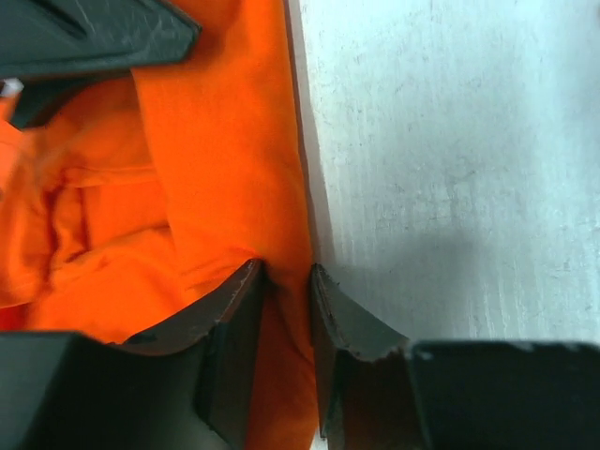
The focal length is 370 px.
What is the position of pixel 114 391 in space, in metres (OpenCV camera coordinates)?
(-0.020, 0.018, 0.041)

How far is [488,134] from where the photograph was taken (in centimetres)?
11.7

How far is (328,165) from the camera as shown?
0.483ft

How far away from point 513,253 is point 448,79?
61 millimetres

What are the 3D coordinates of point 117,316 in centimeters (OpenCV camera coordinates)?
(-9.2, 4.4, 18.7)

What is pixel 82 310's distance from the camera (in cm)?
19.7

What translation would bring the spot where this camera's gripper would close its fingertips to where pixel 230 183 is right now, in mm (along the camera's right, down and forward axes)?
(-23, -36, 0)

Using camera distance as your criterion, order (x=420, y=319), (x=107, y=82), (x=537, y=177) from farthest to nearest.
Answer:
(x=107, y=82) → (x=420, y=319) → (x=537, y=177)

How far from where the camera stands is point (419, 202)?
12.9 centimetres

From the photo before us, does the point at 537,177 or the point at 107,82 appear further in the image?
the point at 107,82

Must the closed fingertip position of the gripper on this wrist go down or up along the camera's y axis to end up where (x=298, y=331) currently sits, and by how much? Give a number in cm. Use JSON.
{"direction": "down", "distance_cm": 2.3}

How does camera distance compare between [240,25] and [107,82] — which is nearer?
[240,25]

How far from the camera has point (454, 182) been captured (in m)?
0.123

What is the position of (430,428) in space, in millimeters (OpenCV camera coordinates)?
(11, 16, 30)

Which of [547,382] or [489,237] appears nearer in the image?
[547,382]

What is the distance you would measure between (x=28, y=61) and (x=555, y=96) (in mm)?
164

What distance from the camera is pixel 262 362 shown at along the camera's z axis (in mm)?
144

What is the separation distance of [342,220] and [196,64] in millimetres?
88

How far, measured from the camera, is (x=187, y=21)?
4.50 inches

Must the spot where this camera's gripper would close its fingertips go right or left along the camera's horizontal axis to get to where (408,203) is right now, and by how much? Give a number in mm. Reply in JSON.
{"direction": "right", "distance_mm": 44}

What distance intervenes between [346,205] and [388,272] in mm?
30

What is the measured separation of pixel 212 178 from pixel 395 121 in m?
0.075

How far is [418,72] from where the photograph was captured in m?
0.127

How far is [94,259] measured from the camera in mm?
189

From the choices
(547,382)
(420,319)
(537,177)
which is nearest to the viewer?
(547,382)

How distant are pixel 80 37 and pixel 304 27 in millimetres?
82

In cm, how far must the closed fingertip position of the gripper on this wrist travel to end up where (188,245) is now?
4.4
